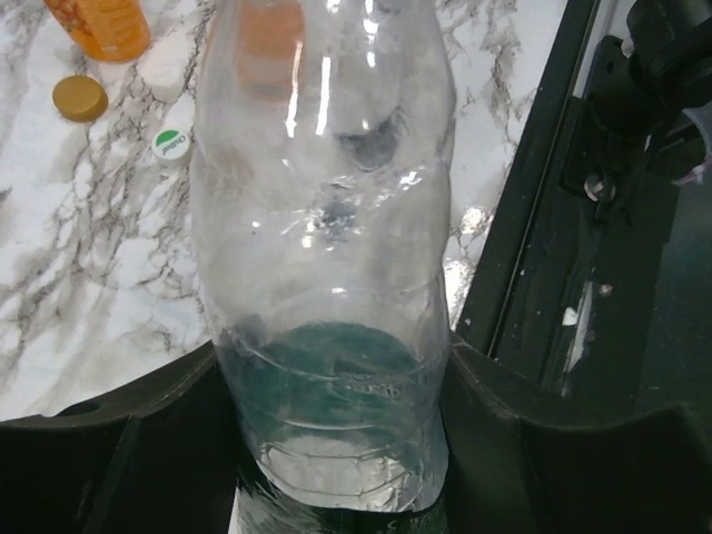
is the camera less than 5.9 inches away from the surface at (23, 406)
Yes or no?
No.
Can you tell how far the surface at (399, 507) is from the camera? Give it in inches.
4.0 inches.
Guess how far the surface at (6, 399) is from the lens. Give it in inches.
11.9 inches.
